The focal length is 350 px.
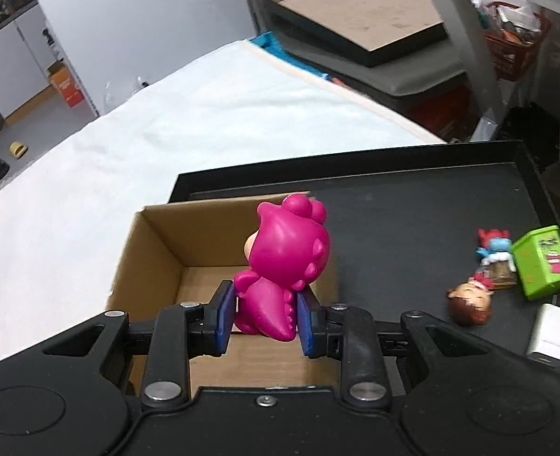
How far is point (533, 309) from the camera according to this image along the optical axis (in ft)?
0.820

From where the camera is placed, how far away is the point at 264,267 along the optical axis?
12.8cm

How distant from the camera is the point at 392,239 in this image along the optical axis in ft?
1.079

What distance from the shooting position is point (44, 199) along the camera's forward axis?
523mm

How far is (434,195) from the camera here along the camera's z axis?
1.128 ft

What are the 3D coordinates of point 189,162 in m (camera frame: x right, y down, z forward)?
(-0.128, -0.091, 0.476)

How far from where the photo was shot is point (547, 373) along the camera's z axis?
0.054 meters

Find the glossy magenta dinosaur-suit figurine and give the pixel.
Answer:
(283, 267)

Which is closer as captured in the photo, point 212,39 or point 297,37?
point 297,37

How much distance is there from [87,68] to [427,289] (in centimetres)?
162.5

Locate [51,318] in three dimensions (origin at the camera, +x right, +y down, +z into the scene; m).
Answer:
(-0.284, 0.118, 0.360)

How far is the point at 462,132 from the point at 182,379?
33.29 inches

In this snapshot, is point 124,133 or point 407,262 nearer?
point 407,262

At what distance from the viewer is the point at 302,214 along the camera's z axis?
13.4 cm

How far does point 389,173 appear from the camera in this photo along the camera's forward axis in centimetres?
37.4

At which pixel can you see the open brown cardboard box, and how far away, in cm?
(158, 244), 31.0 cm

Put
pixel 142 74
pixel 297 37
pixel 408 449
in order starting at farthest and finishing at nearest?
pixel 142 74 → pixel 297 37 → pixel 408 449

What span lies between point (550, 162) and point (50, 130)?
2382mm

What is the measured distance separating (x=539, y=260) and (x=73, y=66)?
5.641 ft
